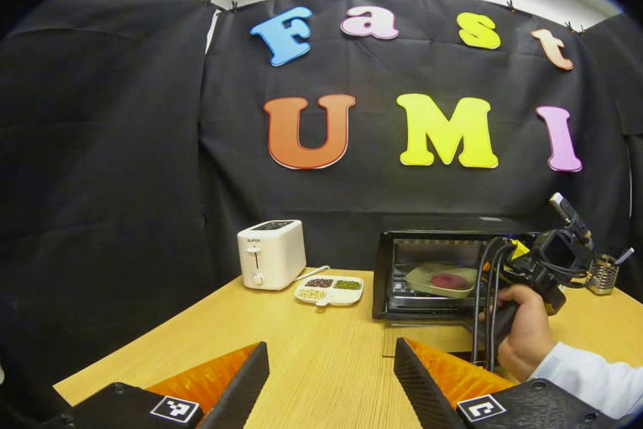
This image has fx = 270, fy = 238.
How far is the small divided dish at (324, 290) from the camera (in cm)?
59.2
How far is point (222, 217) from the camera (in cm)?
88.4
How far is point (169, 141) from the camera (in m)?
0.679
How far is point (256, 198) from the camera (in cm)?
84.2
